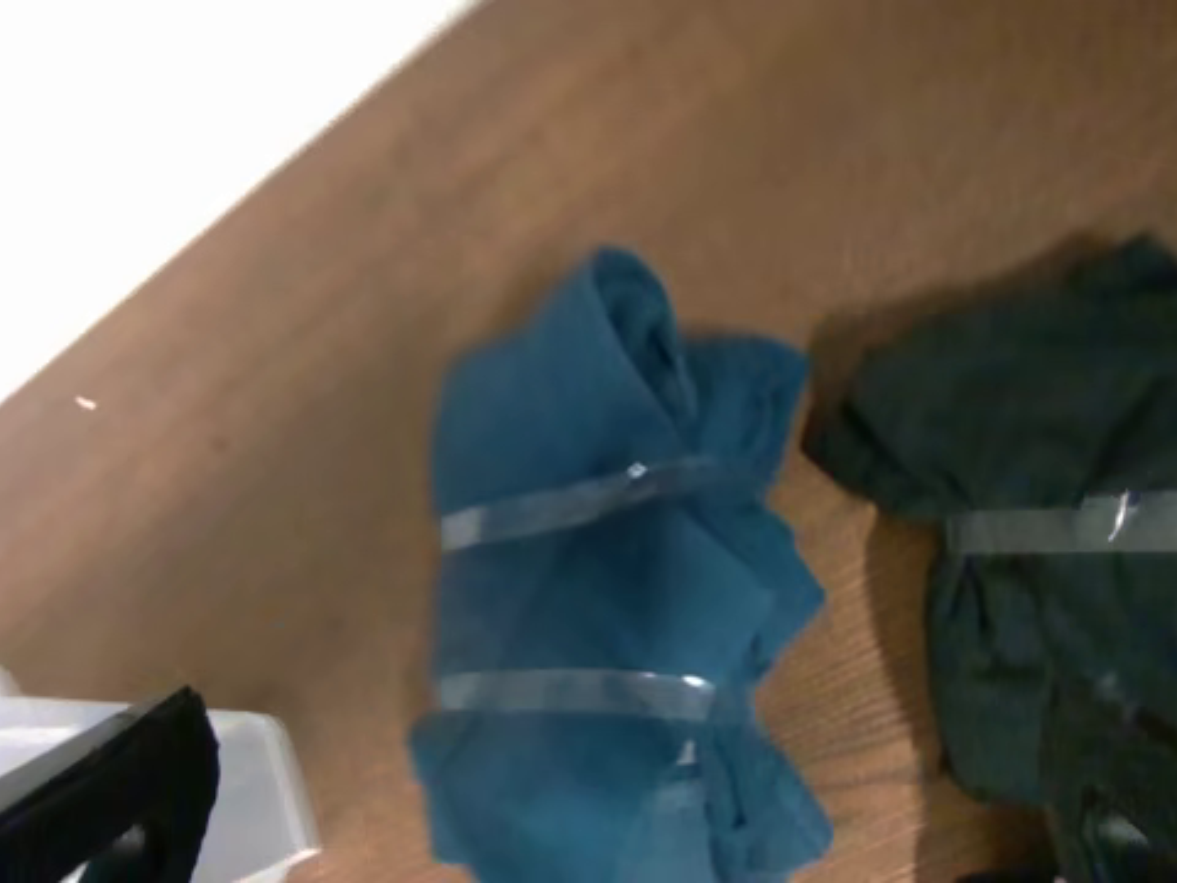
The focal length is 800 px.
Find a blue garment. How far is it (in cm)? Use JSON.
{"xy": [673, 589], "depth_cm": 24.5}
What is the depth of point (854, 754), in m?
0.269
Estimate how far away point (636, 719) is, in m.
0.243
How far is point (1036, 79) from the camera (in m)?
0.308
